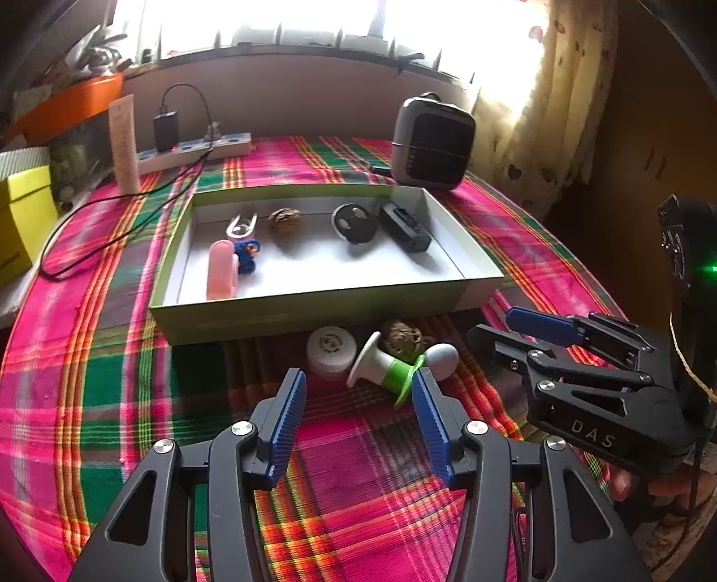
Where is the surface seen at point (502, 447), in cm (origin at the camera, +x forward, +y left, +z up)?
(6.4, -4.1, -4.1)

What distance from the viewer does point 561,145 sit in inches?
23.05

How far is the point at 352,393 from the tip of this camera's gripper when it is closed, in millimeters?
25

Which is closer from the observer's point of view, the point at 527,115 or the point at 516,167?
the point at 527,115

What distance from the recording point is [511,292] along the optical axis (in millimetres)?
240

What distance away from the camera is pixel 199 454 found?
6.5cm

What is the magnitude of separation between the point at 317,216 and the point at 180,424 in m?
0.217

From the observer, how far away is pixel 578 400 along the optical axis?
0.245ft

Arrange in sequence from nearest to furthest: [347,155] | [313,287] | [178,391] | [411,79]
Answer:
[178,391] → [313,287] → [347,155] → [411,79]

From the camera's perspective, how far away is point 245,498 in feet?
0.163

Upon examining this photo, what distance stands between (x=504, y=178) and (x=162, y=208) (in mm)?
858

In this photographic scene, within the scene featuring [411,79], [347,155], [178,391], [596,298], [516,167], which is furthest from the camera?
[516,167]

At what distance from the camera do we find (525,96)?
1.657 ft

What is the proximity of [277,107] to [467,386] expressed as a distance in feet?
2.082

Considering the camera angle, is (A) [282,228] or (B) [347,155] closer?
(A) [282,228]

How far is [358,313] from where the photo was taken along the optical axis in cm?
17.1

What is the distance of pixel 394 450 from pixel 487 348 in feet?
0.251

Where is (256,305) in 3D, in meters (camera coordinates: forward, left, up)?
(0.140, 0.054, -0.001)

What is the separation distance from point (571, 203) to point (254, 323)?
116.8cm

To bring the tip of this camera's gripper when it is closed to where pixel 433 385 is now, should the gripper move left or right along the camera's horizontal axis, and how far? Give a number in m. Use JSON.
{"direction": "right", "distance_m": 0.029}

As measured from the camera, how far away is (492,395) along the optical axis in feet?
0.524

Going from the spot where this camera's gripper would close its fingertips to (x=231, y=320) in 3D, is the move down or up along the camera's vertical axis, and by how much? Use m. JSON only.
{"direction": "up", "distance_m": 0.026}

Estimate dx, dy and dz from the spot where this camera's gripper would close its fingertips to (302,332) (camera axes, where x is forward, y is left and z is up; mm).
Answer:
(41, 35, 17)

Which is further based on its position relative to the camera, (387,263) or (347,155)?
(347,155)

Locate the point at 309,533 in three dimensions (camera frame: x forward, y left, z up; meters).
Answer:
(0.094, 0.022, -0.106)

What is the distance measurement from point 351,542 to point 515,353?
12.4 centimetres

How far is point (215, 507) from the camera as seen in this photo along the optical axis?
1.72 inches
